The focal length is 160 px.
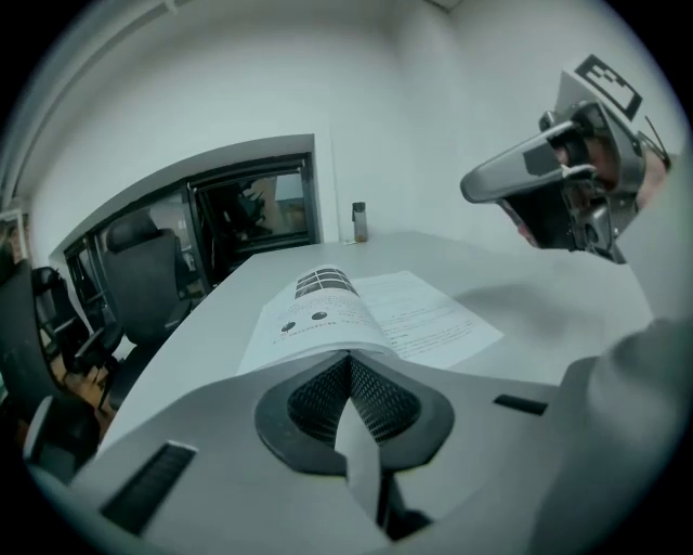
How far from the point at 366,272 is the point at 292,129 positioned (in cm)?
87.5

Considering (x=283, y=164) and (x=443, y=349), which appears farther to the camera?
(x=283, y=164)

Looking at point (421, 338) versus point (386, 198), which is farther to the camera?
point (386, 198)

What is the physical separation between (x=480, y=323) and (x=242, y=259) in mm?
1504

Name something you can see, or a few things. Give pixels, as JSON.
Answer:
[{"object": "book", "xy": [357, 309]}]

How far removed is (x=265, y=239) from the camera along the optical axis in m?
1.18

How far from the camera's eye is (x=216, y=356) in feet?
0.58

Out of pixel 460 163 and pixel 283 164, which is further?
pixel 283 164

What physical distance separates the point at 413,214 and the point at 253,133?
41.16 inches

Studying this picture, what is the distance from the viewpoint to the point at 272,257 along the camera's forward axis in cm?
70.1

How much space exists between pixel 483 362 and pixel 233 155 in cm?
130.7

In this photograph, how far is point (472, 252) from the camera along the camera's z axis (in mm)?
499

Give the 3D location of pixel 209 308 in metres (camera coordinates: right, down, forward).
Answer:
(-0.315, 0.079, 0.304)

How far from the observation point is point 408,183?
3.024 feet

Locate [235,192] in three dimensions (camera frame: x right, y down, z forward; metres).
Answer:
(-0.827, -0.602, 0.995)

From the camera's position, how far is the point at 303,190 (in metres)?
1.03

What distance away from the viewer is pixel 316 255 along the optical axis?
0.65m

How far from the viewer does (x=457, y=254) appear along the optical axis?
0.49 metres
